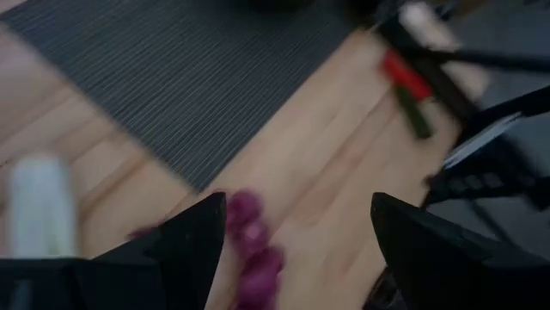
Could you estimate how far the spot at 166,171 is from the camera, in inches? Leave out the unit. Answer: 15.8
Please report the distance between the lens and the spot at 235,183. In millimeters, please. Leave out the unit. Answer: 431
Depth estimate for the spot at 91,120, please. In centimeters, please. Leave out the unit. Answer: 38.0
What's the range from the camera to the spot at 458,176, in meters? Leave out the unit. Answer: 0.712
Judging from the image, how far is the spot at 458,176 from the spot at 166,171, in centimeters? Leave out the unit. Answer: 70.1
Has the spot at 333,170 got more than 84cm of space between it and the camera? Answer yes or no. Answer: No.
